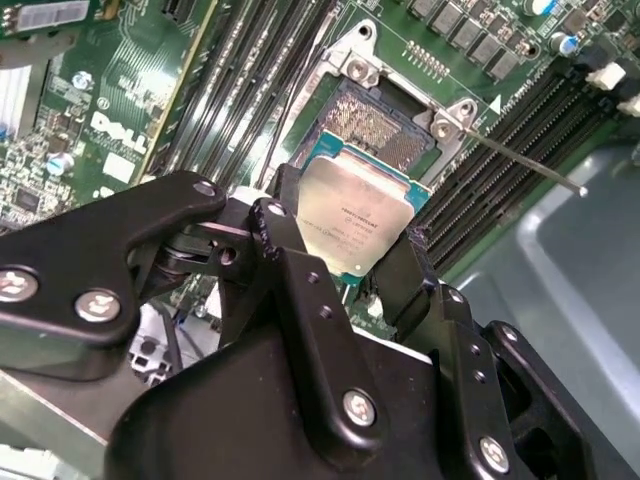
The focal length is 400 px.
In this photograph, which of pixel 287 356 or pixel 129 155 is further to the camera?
pixel 129 155

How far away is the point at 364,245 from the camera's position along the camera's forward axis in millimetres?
151

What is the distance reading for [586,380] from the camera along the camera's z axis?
14.0 centimetres

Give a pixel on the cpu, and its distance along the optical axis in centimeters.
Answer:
(349, 211), 14.4 centimeters

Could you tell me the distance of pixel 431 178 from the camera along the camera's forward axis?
0.634ft

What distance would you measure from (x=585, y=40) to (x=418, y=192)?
0.314 ft

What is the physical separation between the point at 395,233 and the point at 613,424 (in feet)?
0.307

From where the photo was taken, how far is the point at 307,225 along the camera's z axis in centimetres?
14.8

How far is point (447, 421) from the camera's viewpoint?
0.074 meters

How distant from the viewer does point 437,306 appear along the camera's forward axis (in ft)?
0.376

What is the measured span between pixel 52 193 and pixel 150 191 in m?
0.152

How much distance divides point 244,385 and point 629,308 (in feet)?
0.484

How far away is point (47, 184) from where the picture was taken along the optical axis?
0.664ft

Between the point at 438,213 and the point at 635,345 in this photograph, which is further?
the point at 438,213

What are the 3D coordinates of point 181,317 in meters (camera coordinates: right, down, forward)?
(-0.081, 0.047, 0.234)

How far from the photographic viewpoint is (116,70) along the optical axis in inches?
6.72

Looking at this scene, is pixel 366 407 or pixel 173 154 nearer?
pixel 366 407

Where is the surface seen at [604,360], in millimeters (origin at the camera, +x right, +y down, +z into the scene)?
(102, 44, 139)
